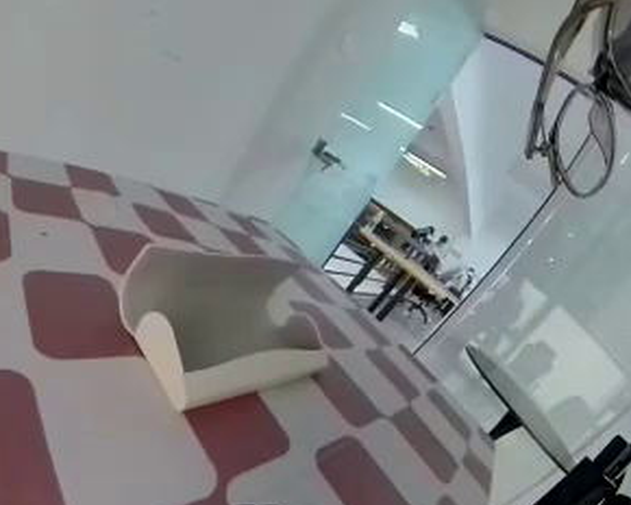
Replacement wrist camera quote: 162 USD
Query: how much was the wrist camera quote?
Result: 162 USD
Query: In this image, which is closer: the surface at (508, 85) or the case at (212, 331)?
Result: the case at (212, 331)
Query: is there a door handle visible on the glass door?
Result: Yes, there's a metal handle on the glass door.
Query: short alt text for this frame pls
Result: Open cream holder on a checkered surface, office behind
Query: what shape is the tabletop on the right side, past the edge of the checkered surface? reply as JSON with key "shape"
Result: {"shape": "round"}
